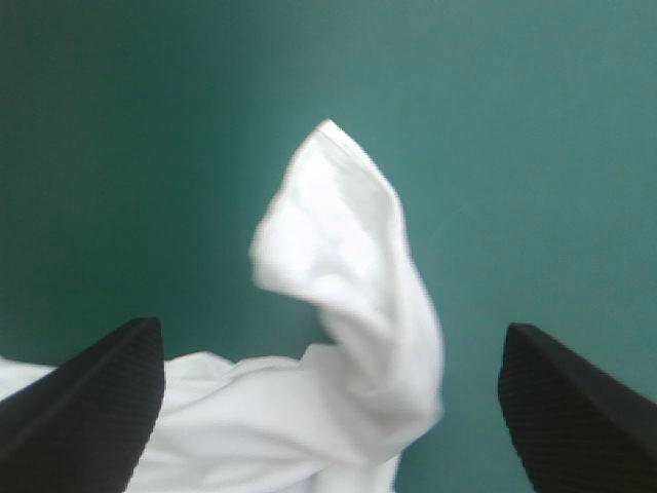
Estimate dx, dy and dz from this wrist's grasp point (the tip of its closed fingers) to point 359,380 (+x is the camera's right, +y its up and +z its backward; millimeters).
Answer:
(18, -62, -181)

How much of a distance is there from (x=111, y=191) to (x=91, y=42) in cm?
13.9

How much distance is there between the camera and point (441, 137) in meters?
0.38

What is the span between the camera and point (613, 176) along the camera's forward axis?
14.18 inches

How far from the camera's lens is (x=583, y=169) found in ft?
1.19

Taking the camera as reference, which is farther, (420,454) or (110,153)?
(110,153)

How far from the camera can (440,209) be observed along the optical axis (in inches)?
14.22

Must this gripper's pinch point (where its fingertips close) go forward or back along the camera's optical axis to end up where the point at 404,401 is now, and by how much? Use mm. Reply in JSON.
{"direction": "forward", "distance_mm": 173}

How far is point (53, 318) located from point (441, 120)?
31.4 cm

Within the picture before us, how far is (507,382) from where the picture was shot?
11.8cm

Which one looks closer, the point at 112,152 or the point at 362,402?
the point at 362,402

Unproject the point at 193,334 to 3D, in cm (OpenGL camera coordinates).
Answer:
(-9.1, -7.6, -34.7)

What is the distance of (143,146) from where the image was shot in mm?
394

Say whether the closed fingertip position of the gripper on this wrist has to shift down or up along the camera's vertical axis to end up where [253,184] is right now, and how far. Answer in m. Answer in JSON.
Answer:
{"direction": "up", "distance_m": 0.061}

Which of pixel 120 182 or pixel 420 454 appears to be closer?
pixel 420 454

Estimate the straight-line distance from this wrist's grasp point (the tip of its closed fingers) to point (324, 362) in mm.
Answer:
207

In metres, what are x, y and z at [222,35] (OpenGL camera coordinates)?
(-0.087, 0.155, -0.423)

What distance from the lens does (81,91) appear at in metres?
0.41

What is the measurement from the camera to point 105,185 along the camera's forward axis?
386 millimetres

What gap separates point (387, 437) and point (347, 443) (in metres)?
0.02

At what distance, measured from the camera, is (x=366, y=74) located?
0.40 metres

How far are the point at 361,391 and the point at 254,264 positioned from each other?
116 mm

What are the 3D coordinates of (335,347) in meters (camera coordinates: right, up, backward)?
(0.005, -0.081, -0.328)

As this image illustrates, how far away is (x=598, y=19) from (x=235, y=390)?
1.277 feet

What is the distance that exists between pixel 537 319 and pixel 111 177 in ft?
1.05
